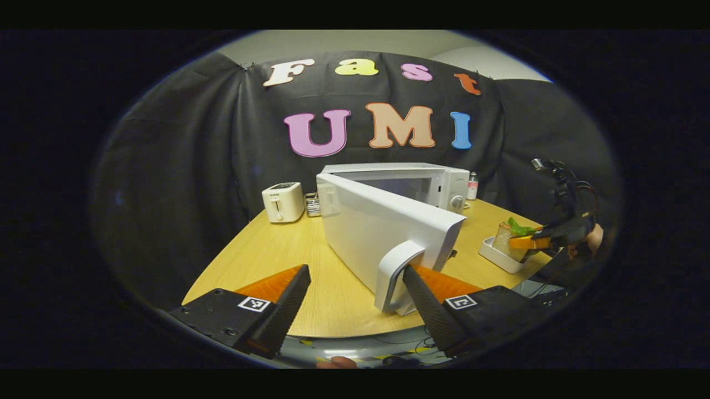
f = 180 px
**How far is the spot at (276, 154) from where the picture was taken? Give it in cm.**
About 75.7 centimetres

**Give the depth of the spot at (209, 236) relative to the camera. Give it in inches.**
About 24.2 inches

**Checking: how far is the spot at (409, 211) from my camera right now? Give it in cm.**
About 15.8 centimetres

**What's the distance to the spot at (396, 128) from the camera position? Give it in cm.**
About 77.9 centimetres

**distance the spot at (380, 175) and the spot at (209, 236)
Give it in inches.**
About 32.1 inches

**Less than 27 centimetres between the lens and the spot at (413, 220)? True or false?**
True

